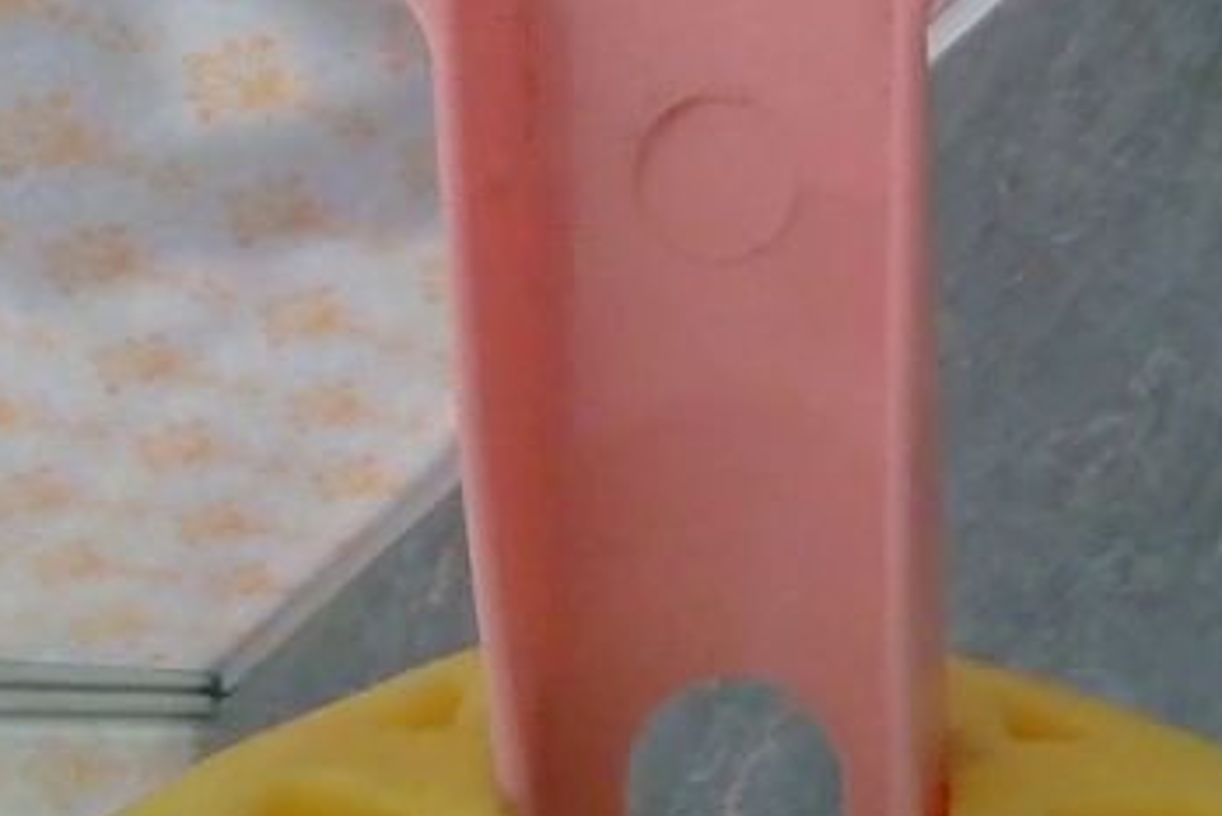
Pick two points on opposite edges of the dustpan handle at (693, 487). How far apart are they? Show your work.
Physical size ≈ 2.4 cm
Edges: (470, 494), (932, 481)
Size in pixels = √((932 - 470)² + (494 - 481)²) = 462 px
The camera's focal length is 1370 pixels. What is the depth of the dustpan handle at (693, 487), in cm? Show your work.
Depth = focal length · physical size / size in pixels = 1370 · 2.4 / 462 = 7.1 cm
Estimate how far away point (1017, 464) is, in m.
0.639
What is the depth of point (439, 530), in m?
0.913
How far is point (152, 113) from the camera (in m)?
0.647
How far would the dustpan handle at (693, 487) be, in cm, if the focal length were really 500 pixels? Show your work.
Depth = focal length · physical size / size in pixels = 500 · 2.4 / 462 = 2.6 cm
